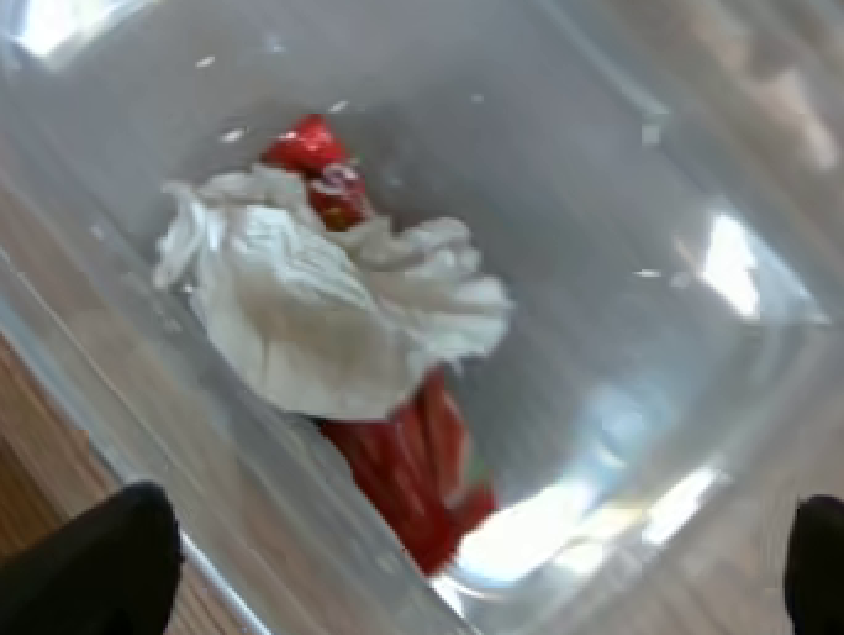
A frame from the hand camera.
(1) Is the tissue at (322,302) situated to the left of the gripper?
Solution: yes
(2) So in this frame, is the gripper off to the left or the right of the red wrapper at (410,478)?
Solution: right
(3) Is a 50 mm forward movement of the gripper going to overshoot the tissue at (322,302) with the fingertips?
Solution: no
